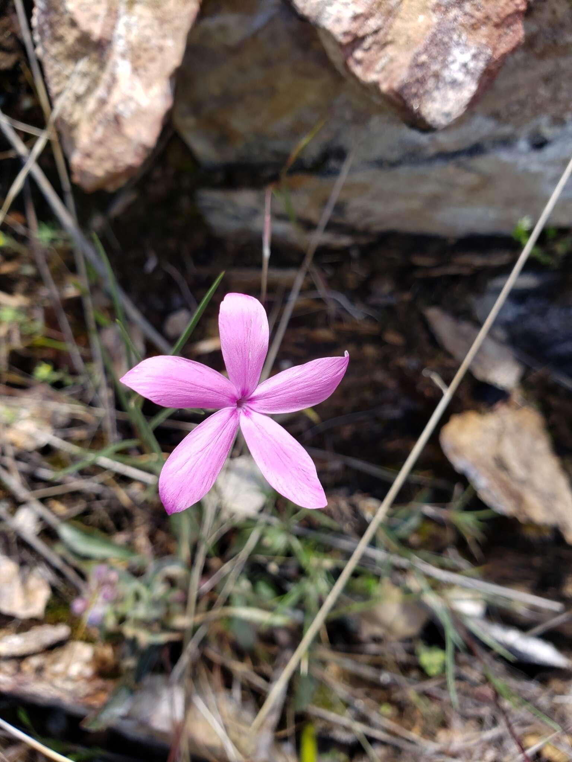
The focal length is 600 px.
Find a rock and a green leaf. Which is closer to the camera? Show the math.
Rock: pixel (486, 357), depth ≈ 15.1 cm
Green leaf: pixel (196, 316), depth ≈ 8.8 cm
Comparison: 8.8 < 15.1
Answer: green leaf
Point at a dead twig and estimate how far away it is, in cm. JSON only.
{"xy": [306, 267], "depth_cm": 14.5}
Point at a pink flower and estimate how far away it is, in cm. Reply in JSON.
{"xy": [237, 409], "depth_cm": 9.6}
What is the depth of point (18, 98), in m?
0.134
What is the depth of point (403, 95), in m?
0.102
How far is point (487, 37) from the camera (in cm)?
10.0
